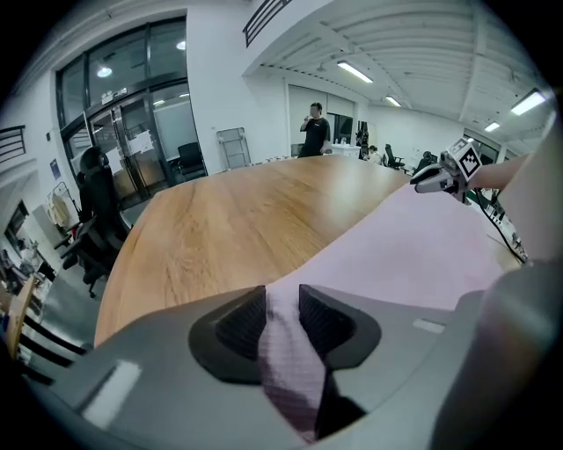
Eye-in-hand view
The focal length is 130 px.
Is the distance from the camera to point (359, 289) greater than the distance to point (159, 228)? Answer: no
Distance from point (294, 105) to point (359, 289) (millimeters)? Answer: The direct distance between point (359, 289) and point (294, 105) works out to 4547 millimeters.
Estimate the true distance between point (171, 152) and point (369, 207). In millimeters, please. Answer: The segment joining point (171, 152) and point (369, 207) has a length of 3880 millimeters.
